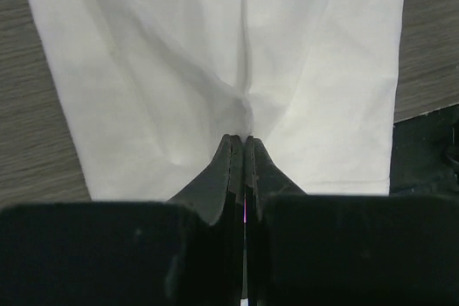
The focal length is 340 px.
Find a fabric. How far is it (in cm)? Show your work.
Location: (200, 17)
Endpoints: (44, 45), (398, 45)
Size in pixels = 398 - 44 = 354 px
Actual size: about 22.3 cm
Distance = focal length * actual size / size in pixels = 340 * 22.3 / 354 = 21.4 cm
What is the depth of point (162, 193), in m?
0.220
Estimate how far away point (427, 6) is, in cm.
24.6
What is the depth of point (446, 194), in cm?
29.4
